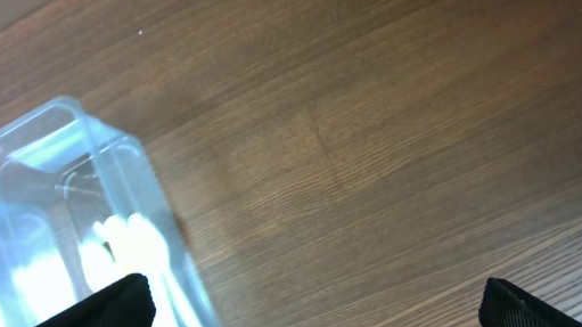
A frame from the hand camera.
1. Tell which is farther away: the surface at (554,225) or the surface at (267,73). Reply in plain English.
That would be the surface at (267,73).
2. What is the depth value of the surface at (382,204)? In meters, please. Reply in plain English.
I'd say 0.356 m.
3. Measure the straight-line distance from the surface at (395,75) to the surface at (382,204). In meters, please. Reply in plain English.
roughly 0.132 m
